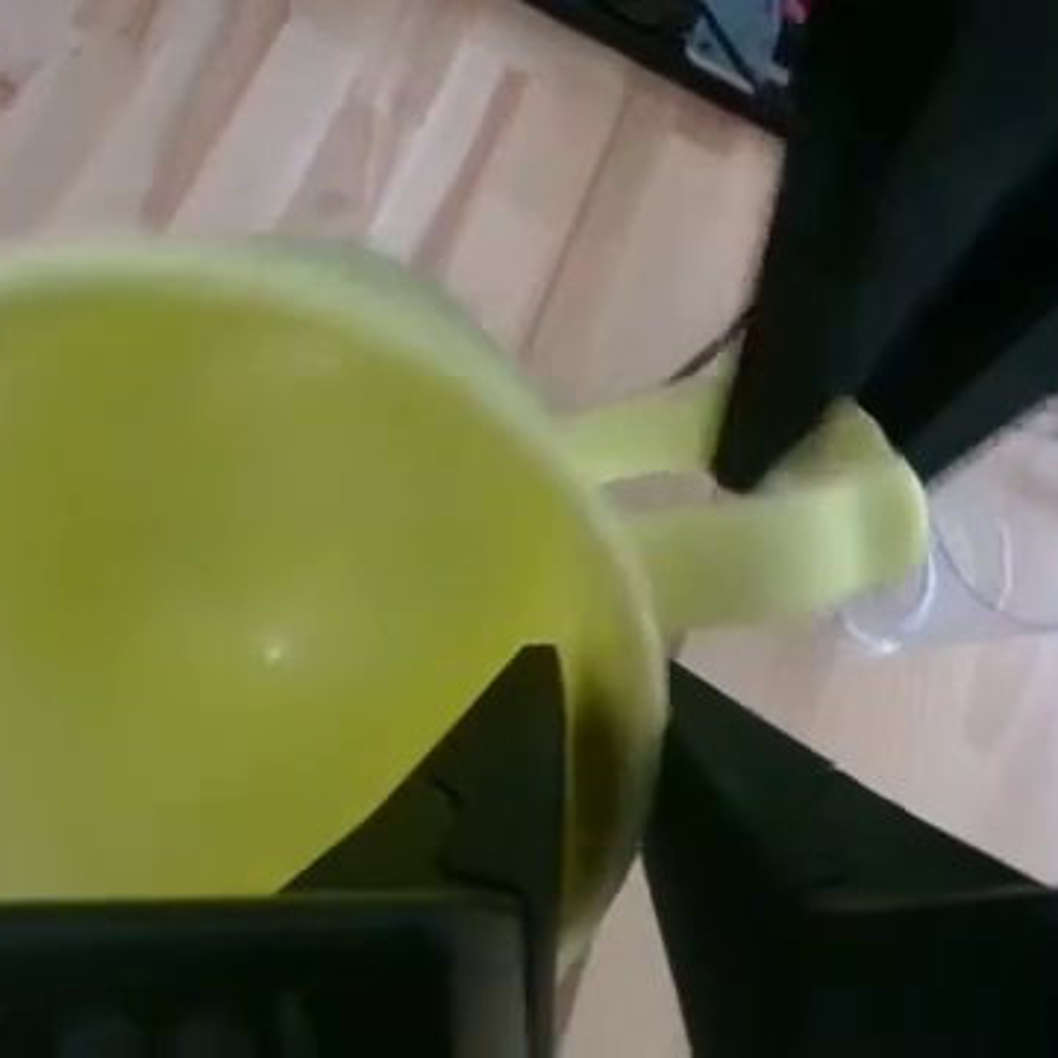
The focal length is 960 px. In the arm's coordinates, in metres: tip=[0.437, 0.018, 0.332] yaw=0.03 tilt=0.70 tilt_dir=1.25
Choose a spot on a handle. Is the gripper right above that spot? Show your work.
Handle: pixel (759, 556)
Going straight down, the gripper lands at: (331, 777)
Gap right in the picture: about 0.021 m
Gap up in the picture: about 0.016 m
Picture right, in the arm's axes = (cos(yaw), sin(yaw)) = (cos(0.03), sin(0.03)) = (1.000, 0.030)
Picture up, in the arm's axes = (-sin(yaw), cos(yaw)) = (-0.030, 1.000)
Move = gap right * picture right + gap up * picture up = 0.021 * (1.000, 0.030) + 0.016 * (-0.030, 1.000) = (0.021, 0.017) m
Goal = tip + move = (0.437, 0.018) + (0.021, 0.017) = (0.458, 0.035) m
Length of the move = sqrt(0.021^2 + 0.017^2) = 0.027 m
Lined up (within 0.02 m)? 0.027 >= 0.02, so no
